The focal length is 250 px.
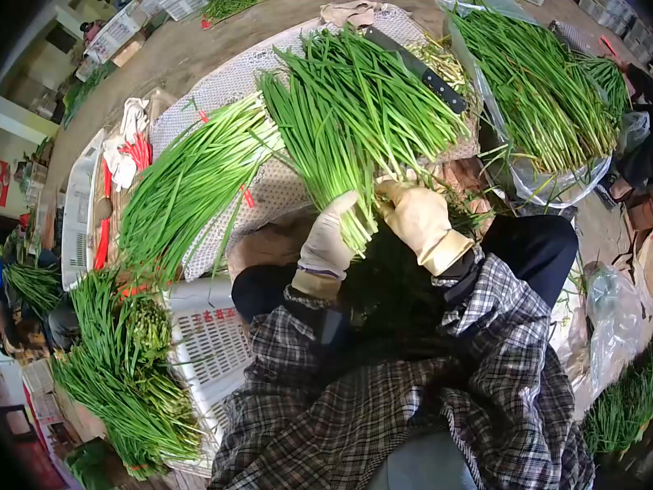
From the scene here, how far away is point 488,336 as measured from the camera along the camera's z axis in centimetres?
24.0

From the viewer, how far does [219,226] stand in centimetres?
44.5

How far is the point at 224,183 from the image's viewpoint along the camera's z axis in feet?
1.385

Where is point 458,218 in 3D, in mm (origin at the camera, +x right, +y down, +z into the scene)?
(384, -77, 658)

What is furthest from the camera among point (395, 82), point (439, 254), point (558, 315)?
point (558, 315)

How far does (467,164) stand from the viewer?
630 mm

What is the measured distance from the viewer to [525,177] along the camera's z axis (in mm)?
440

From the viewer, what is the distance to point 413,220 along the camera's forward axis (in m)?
0.306

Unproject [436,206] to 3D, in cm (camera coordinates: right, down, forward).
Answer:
(14.4, -5.2, 30.7)

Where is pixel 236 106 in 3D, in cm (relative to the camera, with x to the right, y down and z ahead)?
(-17.6, -26.5, 40.8)

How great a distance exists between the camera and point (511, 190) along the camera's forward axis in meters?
0.614

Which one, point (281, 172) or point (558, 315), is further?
point (558, 315)

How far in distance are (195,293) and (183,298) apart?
0.044 meters

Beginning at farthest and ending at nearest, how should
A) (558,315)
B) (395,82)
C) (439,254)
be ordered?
(558,315)
(395,82)
(439,254)

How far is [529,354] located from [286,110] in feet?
1.709

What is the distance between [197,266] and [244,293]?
17.0 centimetres

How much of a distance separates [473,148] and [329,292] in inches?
15.00

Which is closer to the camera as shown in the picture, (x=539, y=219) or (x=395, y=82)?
(x=539, y=219)

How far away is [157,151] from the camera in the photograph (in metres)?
0.521

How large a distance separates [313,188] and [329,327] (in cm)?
21.2

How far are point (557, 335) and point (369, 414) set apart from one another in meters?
0.900

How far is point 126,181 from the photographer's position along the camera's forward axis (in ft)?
1.788
